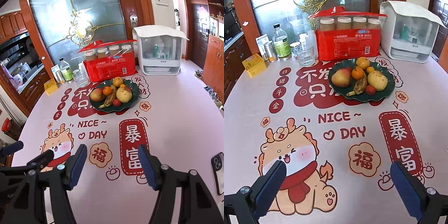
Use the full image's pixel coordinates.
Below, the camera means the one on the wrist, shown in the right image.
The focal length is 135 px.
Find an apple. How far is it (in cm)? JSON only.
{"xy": [341, 78], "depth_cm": 40.0}
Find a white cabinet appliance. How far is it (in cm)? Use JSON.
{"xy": [409, 31], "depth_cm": 43.2}
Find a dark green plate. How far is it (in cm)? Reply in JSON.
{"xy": [388, 90], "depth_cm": 41.6}
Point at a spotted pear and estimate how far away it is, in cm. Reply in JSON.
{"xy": [378, 80], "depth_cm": 39.5}
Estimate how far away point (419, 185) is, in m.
0.07
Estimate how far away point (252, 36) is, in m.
0.51
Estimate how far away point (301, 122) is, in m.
0.39
